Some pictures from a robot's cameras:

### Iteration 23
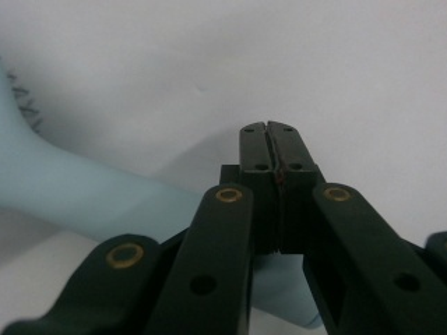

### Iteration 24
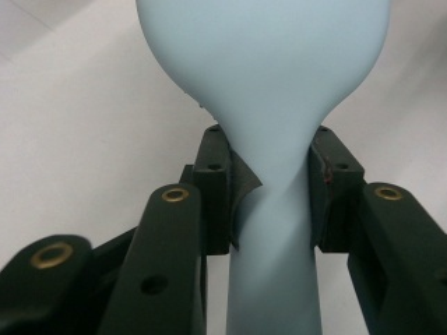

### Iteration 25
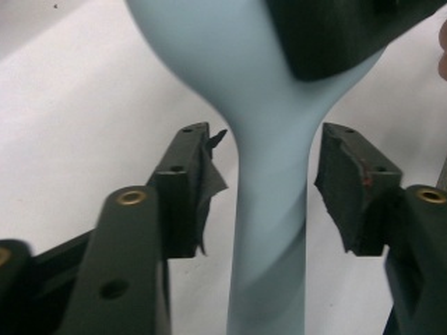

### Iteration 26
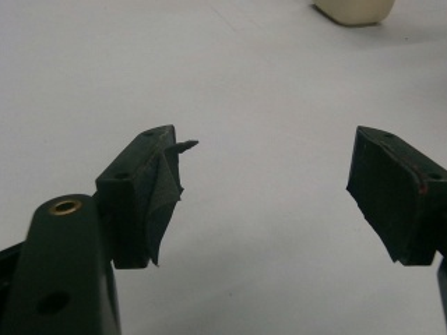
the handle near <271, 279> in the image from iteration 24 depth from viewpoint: 7.8 centimeters
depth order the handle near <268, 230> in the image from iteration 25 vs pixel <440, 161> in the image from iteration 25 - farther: Pixel <440, 161> in the image from iteration 25
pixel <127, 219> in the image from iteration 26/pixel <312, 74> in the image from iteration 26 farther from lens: Pixel <312, 74> in the image from iteration 26
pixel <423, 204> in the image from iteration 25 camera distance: 6.9 centimeters
